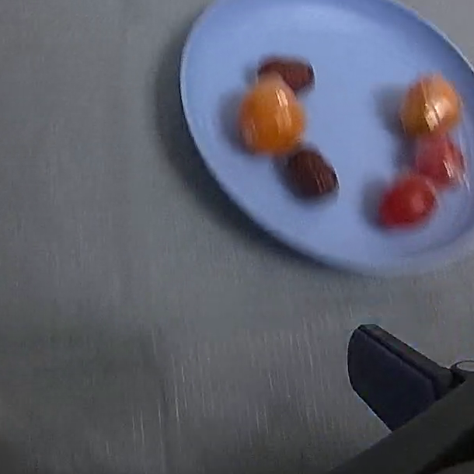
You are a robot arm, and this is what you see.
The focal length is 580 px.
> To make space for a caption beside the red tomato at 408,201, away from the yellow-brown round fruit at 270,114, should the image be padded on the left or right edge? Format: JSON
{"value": "right"}
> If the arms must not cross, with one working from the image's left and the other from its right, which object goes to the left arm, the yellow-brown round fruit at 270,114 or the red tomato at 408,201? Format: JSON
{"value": "the yellow-brown round fruit"}
